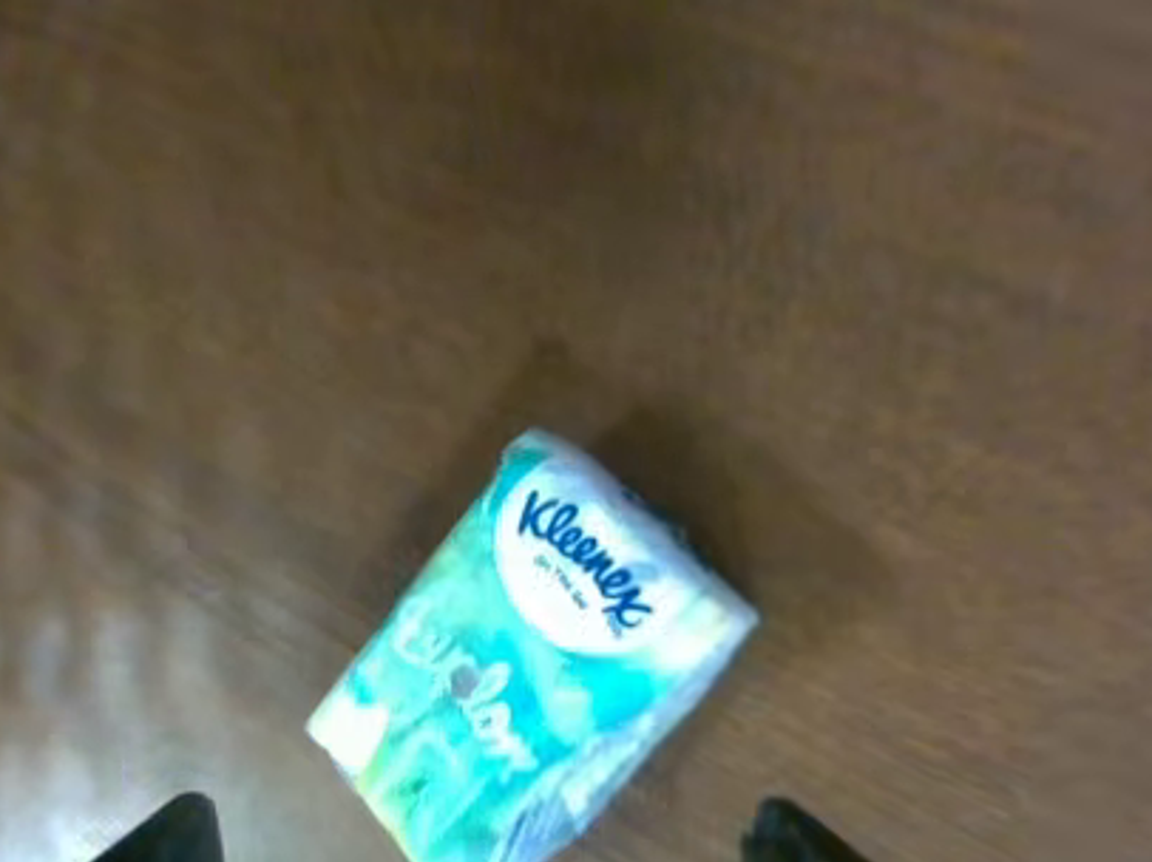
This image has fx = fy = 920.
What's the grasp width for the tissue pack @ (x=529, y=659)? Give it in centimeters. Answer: Around 5.2 cm across.
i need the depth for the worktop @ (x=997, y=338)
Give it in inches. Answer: I'd say 6.2 in.
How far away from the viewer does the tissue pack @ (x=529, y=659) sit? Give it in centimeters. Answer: The camera is 15.7 cm from the tissue pack @ (x=529, y=659).
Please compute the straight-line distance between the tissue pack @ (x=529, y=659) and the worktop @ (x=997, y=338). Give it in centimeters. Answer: Best guess: 9.7 cm.
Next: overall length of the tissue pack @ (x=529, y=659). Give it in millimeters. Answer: Maybe 74 mm.
